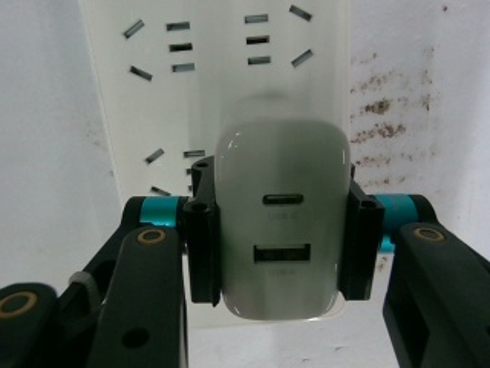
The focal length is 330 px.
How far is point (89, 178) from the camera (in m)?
0.151
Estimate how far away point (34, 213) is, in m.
0.156
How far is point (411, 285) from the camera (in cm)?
6.7
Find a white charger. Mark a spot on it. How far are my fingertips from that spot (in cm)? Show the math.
Where the fingertips would meet: at (263, 203), depth ≈ 11.2 cm
White charger: at (280, 152), depth ≈ 8.1 cm
Forward = object depth − fingertip depth = 8.1 − 11.2 = -3.1 cm
Right of the fingertips ≈ 0.2 cm
Down from the fingertips ≈ -1.4 cm
Total distance = √(forward² + right² + down²) = √((-3.1)² + 0.2² + (-1.4)²) = 3.4 cm
